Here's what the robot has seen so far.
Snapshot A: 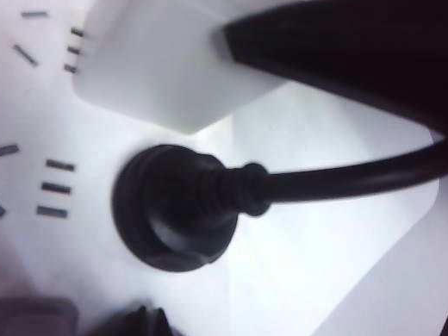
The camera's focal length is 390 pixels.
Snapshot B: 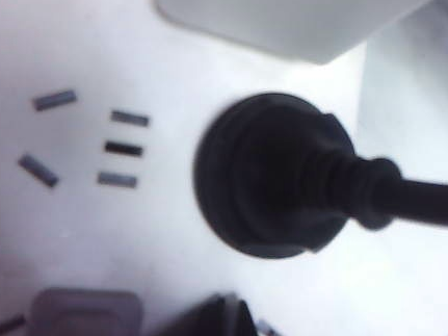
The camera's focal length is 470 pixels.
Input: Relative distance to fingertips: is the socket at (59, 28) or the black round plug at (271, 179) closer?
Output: the black round plug
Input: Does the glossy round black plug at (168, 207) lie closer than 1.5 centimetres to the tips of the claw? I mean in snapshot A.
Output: no
